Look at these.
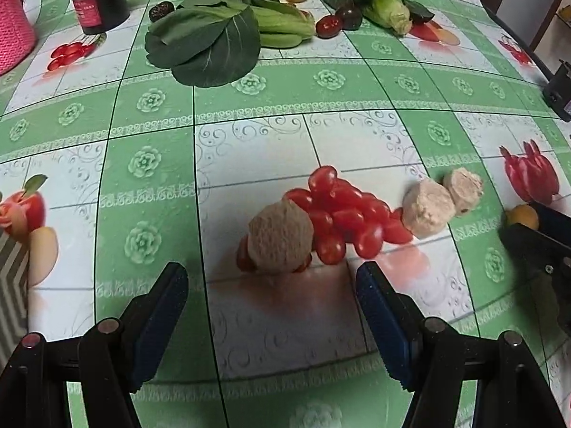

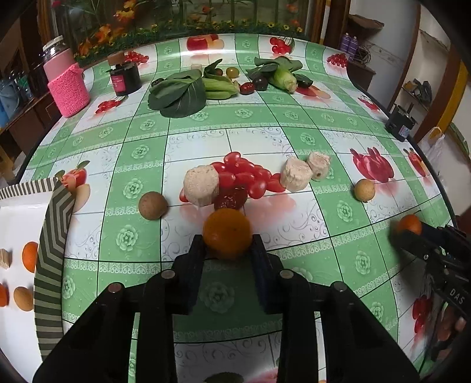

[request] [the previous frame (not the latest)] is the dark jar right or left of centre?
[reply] left
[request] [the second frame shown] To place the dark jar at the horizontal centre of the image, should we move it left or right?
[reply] right
